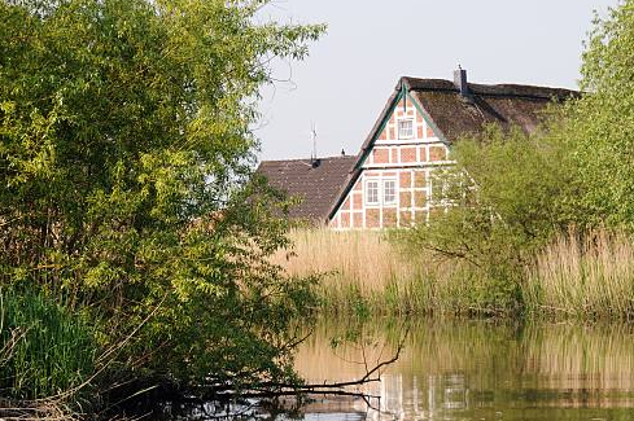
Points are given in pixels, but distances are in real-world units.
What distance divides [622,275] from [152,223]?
21010mm

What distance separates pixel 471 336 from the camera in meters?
32.0

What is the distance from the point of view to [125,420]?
52.5 ft

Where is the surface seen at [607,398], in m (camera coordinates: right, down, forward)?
(3.44, 2.23, 18.43)

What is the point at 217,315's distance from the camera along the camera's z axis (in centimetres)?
1740

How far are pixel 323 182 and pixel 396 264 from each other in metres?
34.7

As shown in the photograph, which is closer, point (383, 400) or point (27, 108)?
point (27, 108)

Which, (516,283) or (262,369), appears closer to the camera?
(262,369)

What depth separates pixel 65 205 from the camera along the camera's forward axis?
52.6 feet

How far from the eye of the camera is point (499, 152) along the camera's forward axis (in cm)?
4073

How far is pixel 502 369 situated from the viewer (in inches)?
906

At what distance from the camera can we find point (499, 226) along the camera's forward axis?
39.6 metres

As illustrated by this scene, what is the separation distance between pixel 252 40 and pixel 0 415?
8.25 metres

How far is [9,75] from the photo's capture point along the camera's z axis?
620 inches

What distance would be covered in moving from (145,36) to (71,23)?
81 cm

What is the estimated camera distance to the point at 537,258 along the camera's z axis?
38.4m

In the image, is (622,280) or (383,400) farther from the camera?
(622,280)

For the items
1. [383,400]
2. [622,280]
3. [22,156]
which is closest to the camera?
[22,156]

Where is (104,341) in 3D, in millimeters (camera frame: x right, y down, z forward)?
(-2117, 1306, 15733)

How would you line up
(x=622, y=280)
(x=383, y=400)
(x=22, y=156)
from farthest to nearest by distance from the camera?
(x=622, y=280) → (x=383, y=400) → (x=22, y=156)

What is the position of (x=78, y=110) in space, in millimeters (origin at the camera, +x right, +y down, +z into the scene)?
(-2452, -1027, 16263)

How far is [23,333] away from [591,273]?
77.3 feet

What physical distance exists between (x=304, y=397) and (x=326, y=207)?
52955mm
